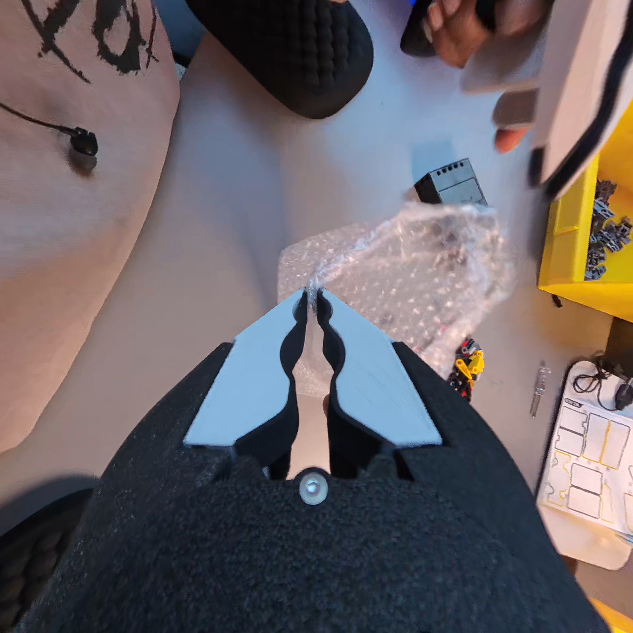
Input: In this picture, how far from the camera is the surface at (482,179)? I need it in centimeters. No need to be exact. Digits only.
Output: 32
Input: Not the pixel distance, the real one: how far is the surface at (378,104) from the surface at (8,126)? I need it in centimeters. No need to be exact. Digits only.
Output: 30
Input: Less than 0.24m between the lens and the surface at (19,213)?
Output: yes
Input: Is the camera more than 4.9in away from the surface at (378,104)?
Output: yes
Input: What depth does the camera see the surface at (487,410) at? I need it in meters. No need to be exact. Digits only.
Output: 0.30
